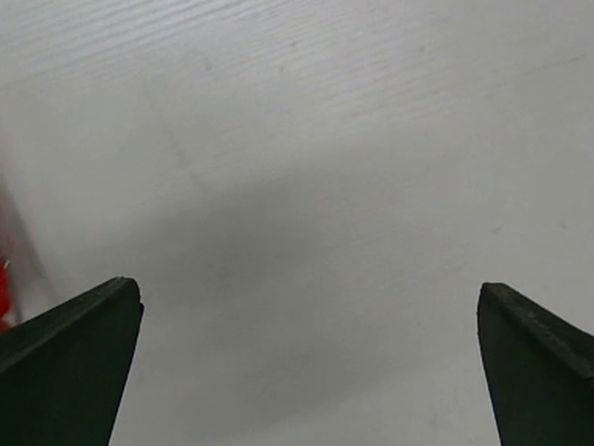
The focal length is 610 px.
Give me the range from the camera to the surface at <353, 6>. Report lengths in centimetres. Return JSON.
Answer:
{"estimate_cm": 30.4}
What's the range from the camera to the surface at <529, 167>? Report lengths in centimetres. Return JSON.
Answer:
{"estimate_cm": 33.5}
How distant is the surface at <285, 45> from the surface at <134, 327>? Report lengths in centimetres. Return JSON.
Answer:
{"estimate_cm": 19.5}
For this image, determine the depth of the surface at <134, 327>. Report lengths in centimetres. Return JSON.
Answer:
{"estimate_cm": 14.9}
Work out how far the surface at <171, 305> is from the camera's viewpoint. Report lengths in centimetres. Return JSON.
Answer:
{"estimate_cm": 32.7}
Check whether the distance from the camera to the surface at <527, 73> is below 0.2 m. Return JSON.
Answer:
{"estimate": false}
